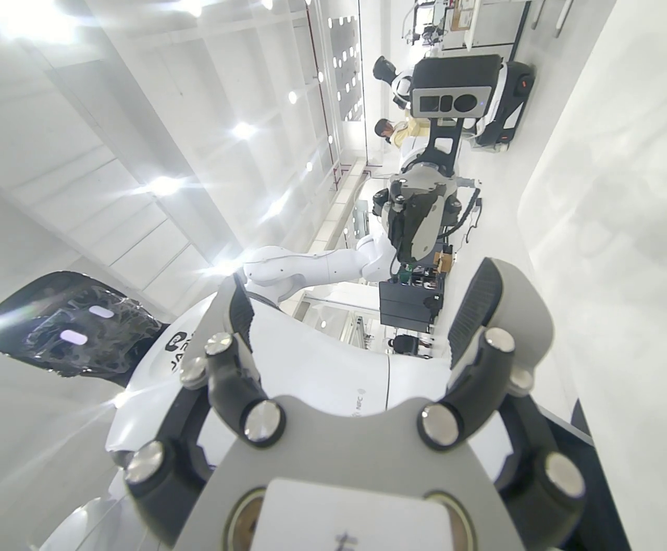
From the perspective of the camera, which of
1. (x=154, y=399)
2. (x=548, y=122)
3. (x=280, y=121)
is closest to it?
(x=154, y=399)

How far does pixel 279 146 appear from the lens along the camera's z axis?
5263 mm

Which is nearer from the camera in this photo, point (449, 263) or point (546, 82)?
point (546, 82)

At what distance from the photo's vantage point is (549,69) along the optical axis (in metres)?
1.840

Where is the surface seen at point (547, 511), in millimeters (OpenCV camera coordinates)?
(40, 52, 47)

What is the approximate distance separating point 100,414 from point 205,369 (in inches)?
183.92

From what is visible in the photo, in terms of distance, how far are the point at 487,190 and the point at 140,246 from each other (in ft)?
16.611

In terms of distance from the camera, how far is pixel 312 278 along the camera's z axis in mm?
565

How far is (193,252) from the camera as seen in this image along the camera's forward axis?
13.646ft

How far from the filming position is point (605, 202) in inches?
10.52

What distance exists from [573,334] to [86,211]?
465.0 cm

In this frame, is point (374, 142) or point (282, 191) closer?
point (282, 191)

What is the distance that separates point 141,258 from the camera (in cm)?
355.4

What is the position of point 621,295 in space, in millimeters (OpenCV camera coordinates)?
(269, 37, 233)

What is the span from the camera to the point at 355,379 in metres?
0.358

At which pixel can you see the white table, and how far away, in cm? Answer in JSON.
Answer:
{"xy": [600, 197], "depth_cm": 27.7}

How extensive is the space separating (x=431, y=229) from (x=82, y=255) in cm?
462.7

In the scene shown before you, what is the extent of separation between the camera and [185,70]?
11.530 ft
